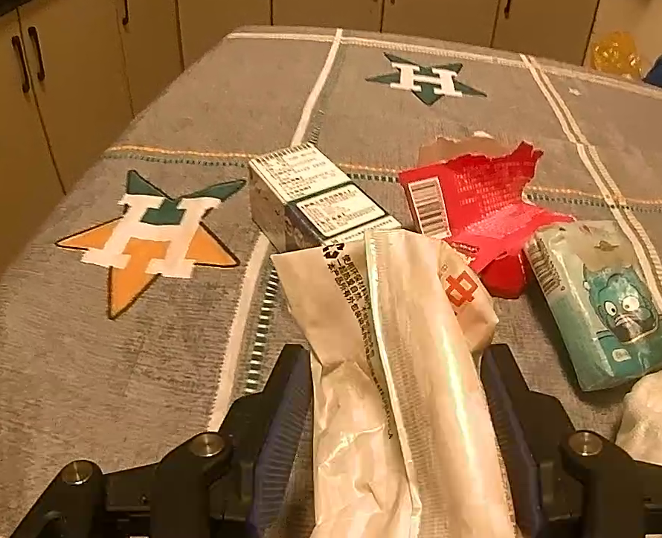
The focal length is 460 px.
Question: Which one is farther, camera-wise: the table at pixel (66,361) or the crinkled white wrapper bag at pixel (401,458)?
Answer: the table

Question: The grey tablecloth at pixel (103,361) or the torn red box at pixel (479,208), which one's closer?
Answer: the grey tablecloth

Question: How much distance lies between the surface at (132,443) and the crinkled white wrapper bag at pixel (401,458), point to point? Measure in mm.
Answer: 103 mm

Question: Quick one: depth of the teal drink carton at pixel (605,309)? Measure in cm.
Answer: 16.0 cm

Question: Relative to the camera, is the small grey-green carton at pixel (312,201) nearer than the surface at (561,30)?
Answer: yes

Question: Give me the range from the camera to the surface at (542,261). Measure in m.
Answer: 0.181 m

